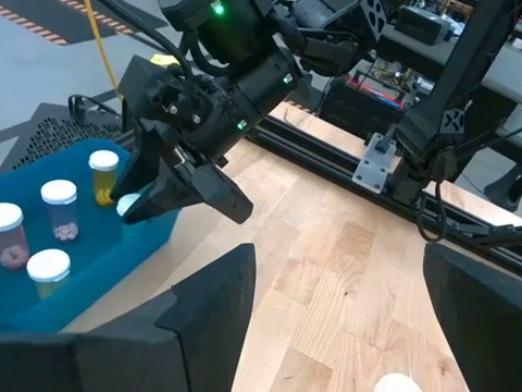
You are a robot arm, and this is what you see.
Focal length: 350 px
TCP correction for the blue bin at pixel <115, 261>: 17.9 centimetres to the left, 9.9 centimetres down
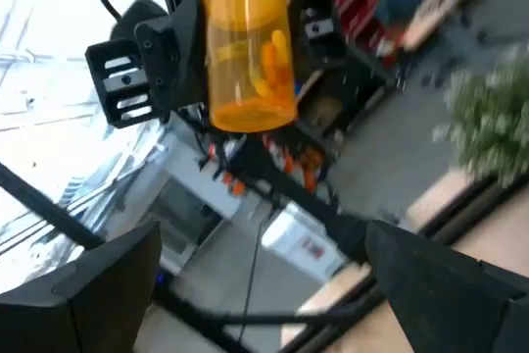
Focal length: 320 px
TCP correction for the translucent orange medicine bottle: 0.3 centimetres to the left, 5.9 centimetres up
